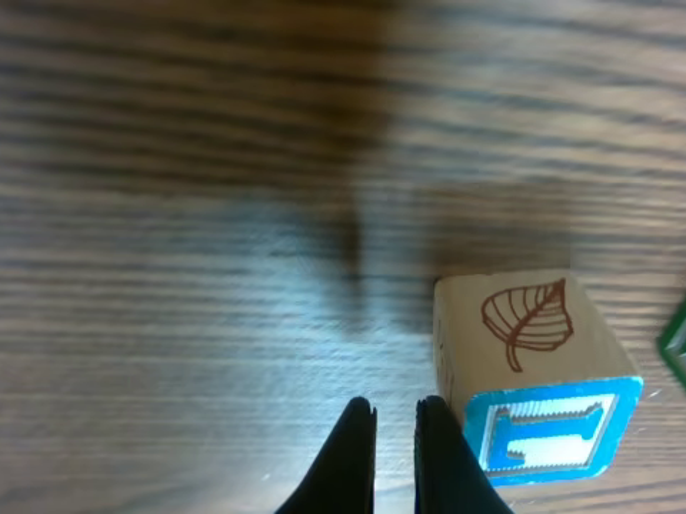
Figure out the depth difference between the point at (249, 334) and the closer point at (213, 97)
Answer in a sentence.
Along the optical axis, the point at (249, 334) lies beyond the point at (213, 97) by 3.0 centimetres.
Figure out the depth difference between the point at (676, 471) and the closer point at (468, 310)
Answer in a sentence.
Along the optical axis, the point at (676, 471) lies beyond the point at (468, 310) by 5.4 centimetres.
What is the depth value of the point at (127, 297)? Answer in a sentence.
Looking through the camera, the point at (127, 297) is about 9.9 centimetres away.
Give the depth of the point at (432, 230) relative to the camera. Answer in a sentence.
The distance between the camera and the point at (432, 230) comes out to 9.0 centimetres.
What is the distance between the camera and the point at (523, 319)? Answer in a sentence.
From where the picture was taken, the point at (523, 319) is about 8.6 centimetres away.
What is the distance between the point at (249, 334) and the point at (432, 230), measured point to point? Answer in a sentence.
distance from the point at (249, 334) to the point at (432, 230) is roughly 4.7 centimetres
Not the pixel distance, the real one: how far is the point at (468, 310) from the point at (213, 97)? Answer in a sentence.
In the real scene, the point at (468, 310) and the point at (213, 97) are separated by 5.9 centimetres, point to point.
